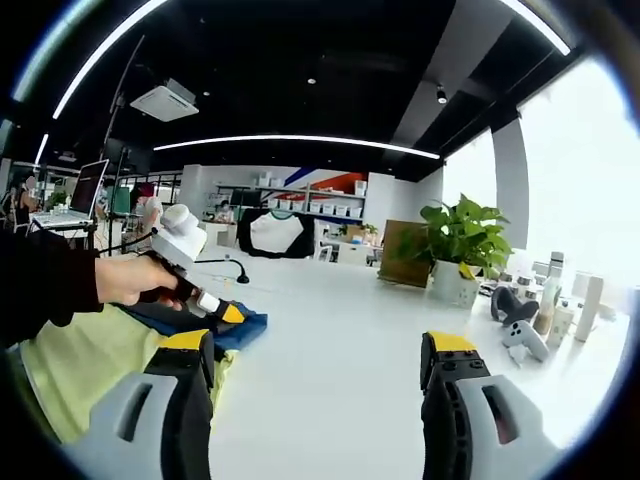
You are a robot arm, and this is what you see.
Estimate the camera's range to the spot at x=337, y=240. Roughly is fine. 128 in
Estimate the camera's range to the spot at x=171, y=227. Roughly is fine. 8 in
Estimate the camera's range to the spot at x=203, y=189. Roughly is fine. 216 in
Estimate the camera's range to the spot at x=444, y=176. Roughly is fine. 143 in
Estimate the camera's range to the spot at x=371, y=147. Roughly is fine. 178 in
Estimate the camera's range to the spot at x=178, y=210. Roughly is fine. 9 in
